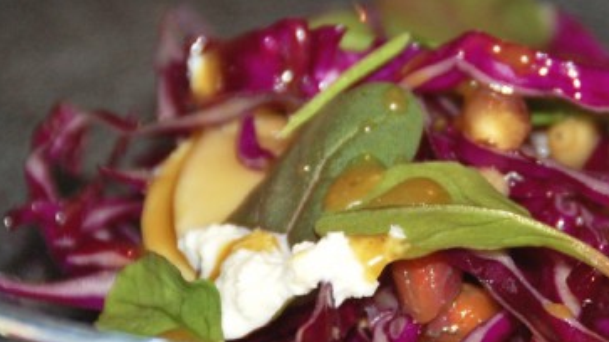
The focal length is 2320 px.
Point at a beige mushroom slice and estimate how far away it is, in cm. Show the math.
Position in the image: (202, 185)
Endpoints: (145, 247), (270, 113)
Span in pixels = √((270 - 145)² + (247 - 113)²) = 183 px
Real span ≈ 3.4 cm
Depth = focal length · real span / span in pixels = 2320 · 3.4 / 183 = 43.1 cm
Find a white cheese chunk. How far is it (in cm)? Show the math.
Position in the image: (272, 270)
Endpoints: (188, 262), (376, 274)
Span in pixels = √((376 - 188)² + (274 - 262)²) = 188 px
Real span ≈ 3.1 cm
Depth = focal length · real span / span in pixels = 2320 · 3.1 / 188 = 38.3 cm
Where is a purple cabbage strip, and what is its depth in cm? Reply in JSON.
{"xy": [564, 86], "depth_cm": 42.6}
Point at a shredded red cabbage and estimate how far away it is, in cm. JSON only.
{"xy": [532, 180], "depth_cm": 42.2}
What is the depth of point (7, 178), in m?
0.47
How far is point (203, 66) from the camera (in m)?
0.45
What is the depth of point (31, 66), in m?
0.51
